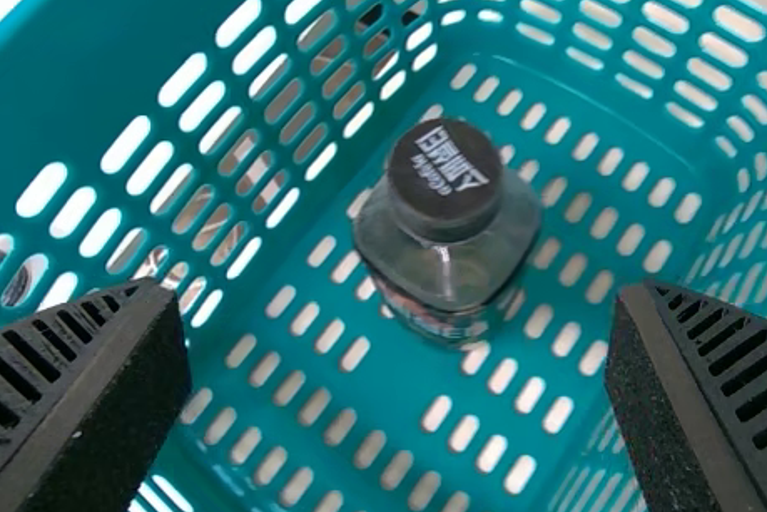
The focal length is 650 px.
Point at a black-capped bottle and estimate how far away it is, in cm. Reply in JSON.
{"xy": [446, 225], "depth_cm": 21.0}
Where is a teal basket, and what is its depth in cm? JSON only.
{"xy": [714, 47], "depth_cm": 33.2}
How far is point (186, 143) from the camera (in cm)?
27.7
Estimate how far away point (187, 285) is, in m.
0.323
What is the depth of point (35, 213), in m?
0.236
